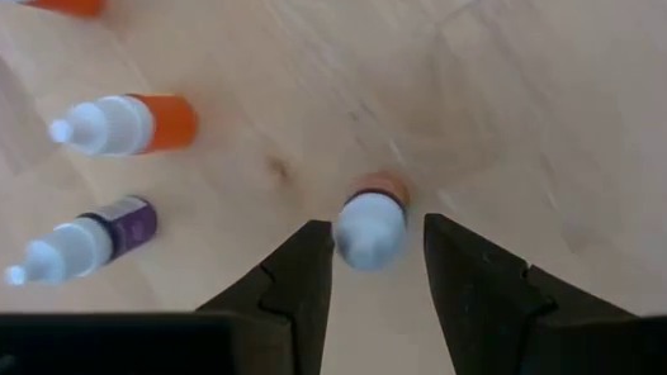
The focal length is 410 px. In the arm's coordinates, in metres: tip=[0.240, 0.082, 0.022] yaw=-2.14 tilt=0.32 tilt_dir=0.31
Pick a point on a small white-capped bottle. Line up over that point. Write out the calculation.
Small white-capped bottle: pixel (369, 228)
Spot straight below the gripper: (379, 228)
Gap right in the image: about -0.002 m
Gap up in the image: about 0.003 m
Image right, in the arm's axes = (cos(yaw), sin(yaw)) = (cos(-2.14), sin(-2.14)) = (-0.539, -0.842)
Image up, in the arm's axes = (-sin(yaw), cos(yaw)) = (0.842, -0.539)
Move = gap right * image right + gap up * image up = -0.002 * (-0.539, -0.842) + 0.003 * (0.842, -0.539) = (0.004, 0.000) m
Target = tip + move = (0.240, 0.082) + (0.004, 0.000) = (0.244, 0.082) m
Distance to move = sqrt(0.004^2 + 0.000^2) = 0.004 m
Lined up already (within 0.02 m)? 0.004 < 0.02, so yes
